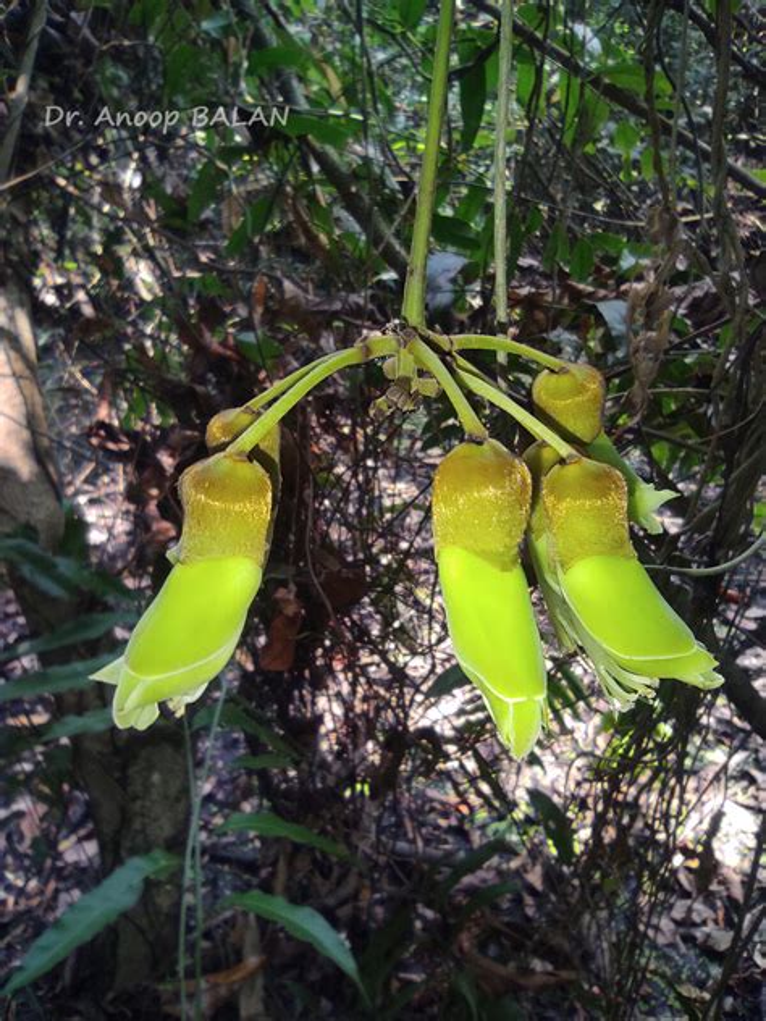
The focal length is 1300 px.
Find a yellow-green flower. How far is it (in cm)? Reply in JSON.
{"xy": [492, 585], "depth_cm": 21.5}
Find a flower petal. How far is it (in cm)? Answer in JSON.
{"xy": [492, 624], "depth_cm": 21.2}
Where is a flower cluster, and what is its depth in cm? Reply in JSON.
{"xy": [469, 551], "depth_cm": 21.7}
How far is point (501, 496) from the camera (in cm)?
21.6
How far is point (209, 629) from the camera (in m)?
0.21
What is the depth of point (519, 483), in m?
0.22
